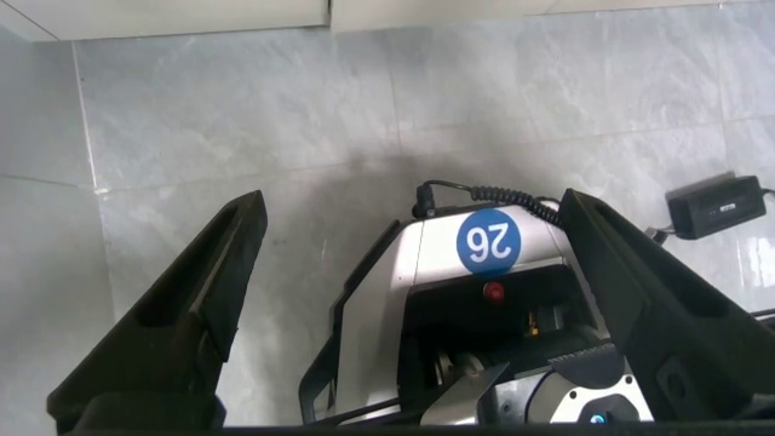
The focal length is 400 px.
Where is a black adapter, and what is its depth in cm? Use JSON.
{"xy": [724, 204], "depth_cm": 89.8}
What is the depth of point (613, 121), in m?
0.900
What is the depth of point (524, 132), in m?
0.858
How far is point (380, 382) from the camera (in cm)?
54.3
